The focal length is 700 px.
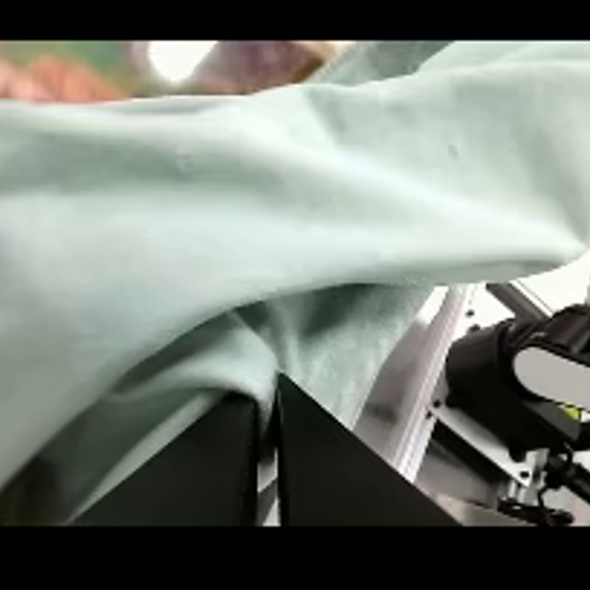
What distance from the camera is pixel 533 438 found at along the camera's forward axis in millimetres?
720

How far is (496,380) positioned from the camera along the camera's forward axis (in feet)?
2.256

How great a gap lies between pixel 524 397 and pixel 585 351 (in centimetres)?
7.7

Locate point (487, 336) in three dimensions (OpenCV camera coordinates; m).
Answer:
(0.195, 0.043, 0.713)

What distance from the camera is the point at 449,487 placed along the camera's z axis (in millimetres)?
718

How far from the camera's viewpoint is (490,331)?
2.363 ft

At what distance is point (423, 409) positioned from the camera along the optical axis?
0.720 m

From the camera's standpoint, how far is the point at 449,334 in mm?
776

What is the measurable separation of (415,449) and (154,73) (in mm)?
456

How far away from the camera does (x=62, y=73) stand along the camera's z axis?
0.631 metres

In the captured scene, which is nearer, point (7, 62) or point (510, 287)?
point (7, 62)

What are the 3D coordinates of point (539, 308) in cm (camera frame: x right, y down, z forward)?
(30.1, 1.6, 87.1)

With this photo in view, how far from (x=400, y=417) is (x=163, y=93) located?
40.7 cm

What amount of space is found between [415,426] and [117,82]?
44.9 cm

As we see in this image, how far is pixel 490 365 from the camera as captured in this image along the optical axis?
692mm

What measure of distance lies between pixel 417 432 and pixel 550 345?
0.157 metres

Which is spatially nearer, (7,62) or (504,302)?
(7,62)

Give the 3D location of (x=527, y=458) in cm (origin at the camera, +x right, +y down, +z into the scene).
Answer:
(25.0, 17.6, 76.0)

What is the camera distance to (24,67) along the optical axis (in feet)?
2.006

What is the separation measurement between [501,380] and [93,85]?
0.481 m
